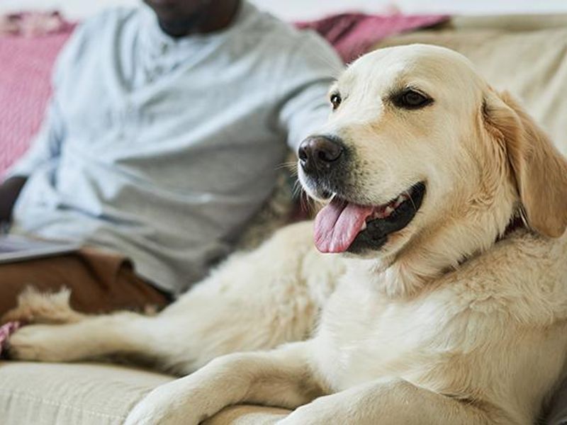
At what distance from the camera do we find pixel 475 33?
212 cm

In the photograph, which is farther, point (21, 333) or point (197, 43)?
point (197, 43)

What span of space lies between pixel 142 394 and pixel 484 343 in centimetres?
53

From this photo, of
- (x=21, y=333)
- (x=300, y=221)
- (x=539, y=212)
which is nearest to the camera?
(x=539, y=212)

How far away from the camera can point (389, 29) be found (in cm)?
222

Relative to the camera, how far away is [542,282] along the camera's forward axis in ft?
4.30

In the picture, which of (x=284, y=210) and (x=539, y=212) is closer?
(x=539, y=212)

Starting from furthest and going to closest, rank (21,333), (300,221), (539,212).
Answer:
(300,221) > (21,333) > (539,212)

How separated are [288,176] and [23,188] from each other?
2.40ft

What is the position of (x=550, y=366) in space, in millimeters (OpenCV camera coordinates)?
(382, 221, 1307)

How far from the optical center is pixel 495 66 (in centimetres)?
198

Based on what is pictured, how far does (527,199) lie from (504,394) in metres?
0.28

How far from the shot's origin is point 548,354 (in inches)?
51.1

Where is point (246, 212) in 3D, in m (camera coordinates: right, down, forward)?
(-0.09, 0.00, 2.17)

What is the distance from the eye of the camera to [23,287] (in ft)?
6.06

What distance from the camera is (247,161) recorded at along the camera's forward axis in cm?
215

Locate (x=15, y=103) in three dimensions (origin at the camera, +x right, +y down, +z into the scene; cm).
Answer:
(-78, -32, 265)

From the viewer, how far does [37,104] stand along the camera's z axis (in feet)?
8.62

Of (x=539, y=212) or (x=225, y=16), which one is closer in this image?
(x=539, y=212)

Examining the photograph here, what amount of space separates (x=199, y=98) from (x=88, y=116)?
33 centimetres

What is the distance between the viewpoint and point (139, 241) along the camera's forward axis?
208cm

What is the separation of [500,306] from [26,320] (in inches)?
38.7

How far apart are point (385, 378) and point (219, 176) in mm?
1026
